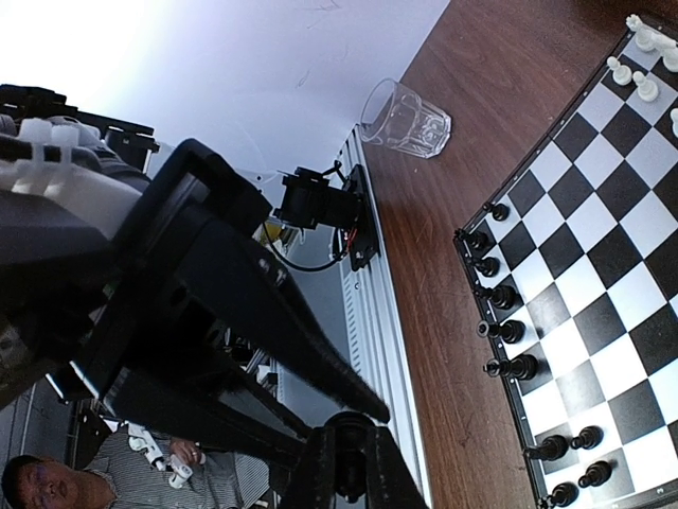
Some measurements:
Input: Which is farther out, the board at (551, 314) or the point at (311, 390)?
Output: point at (311, 390)
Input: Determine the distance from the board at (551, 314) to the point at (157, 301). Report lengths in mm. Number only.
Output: 244
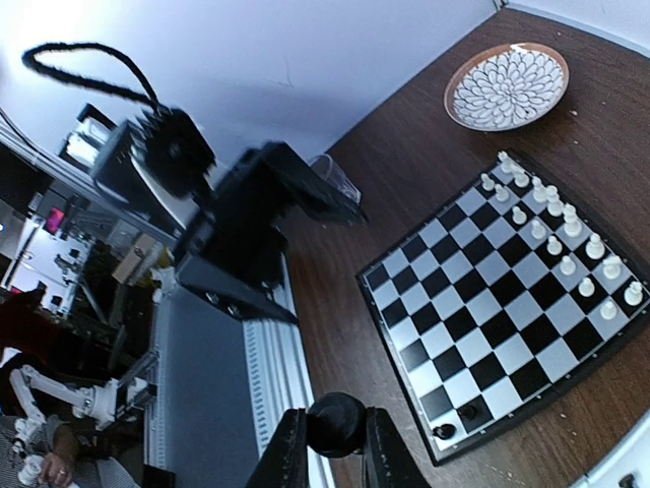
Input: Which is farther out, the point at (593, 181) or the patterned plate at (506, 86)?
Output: patterned plate at (506, 86)
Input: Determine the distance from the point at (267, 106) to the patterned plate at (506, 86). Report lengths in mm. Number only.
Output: 481
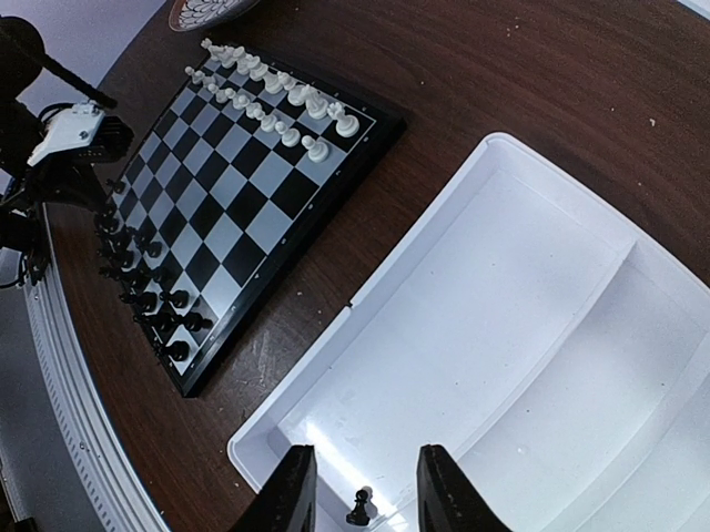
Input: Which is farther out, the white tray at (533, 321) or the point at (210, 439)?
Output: point at (210, 439)
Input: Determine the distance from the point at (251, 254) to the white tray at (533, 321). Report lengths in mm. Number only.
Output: 203
